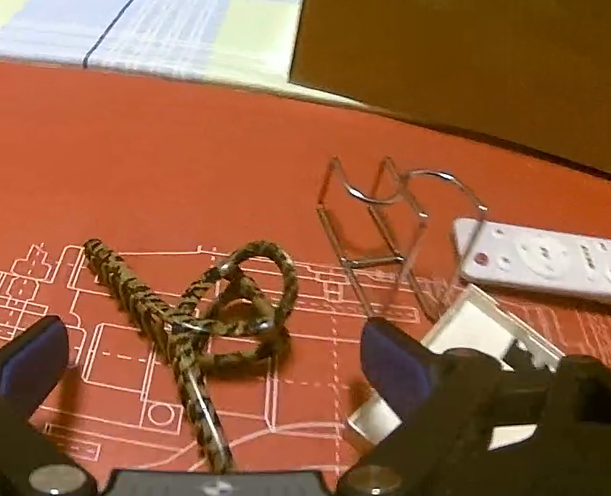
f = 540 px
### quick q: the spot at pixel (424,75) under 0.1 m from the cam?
No

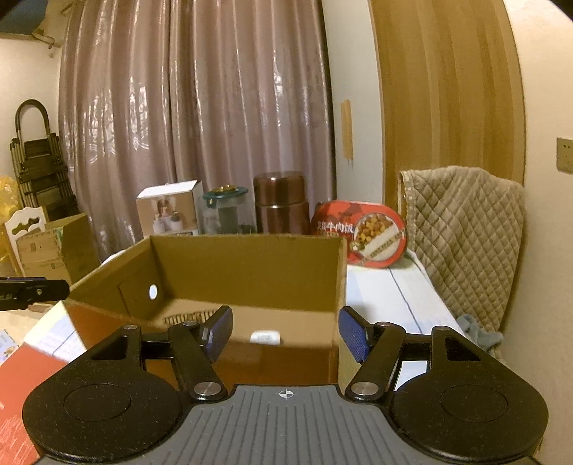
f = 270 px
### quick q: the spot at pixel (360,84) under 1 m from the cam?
Yes

